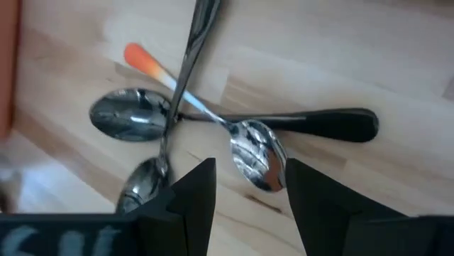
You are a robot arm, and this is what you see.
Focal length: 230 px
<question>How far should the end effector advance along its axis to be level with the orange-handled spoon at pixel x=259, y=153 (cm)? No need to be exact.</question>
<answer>3 centimetres</answer>
